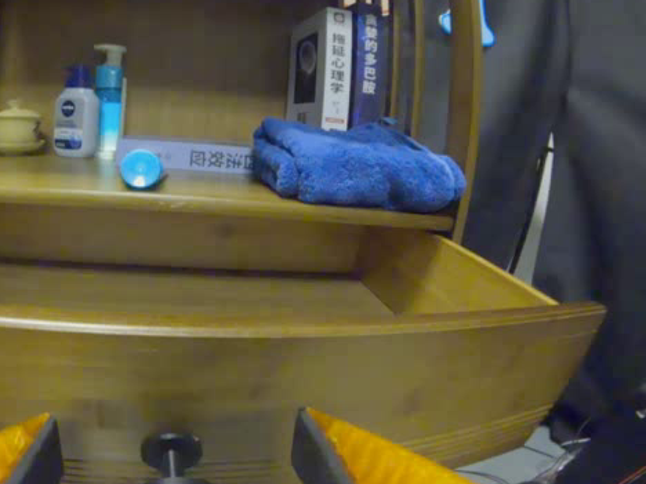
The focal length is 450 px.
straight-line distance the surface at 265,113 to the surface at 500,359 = 23 inches
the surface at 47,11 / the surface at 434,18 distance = 29 inches
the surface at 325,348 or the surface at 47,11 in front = The surface at 325,348
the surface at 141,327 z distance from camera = 6 inches
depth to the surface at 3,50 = 19 inches
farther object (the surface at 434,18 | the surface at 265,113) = The surface at 434,18
